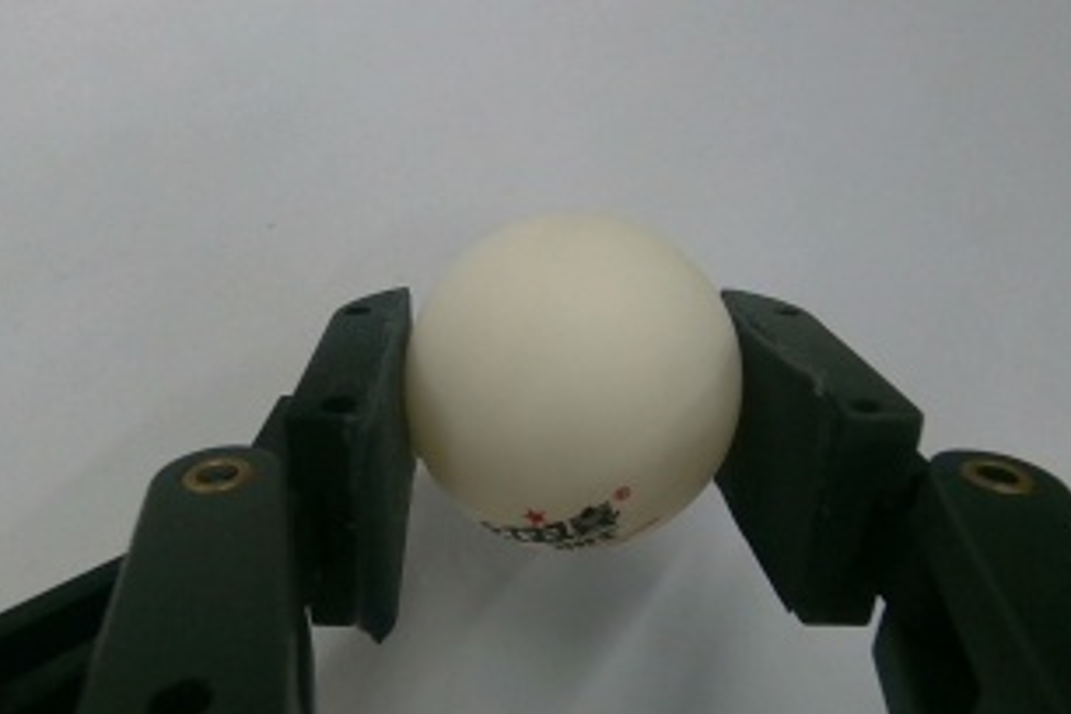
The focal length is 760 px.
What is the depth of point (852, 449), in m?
0.075
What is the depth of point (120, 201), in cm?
12.9
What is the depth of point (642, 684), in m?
0.113
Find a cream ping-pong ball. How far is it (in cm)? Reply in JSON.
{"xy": [572, 355], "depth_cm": 7.5}
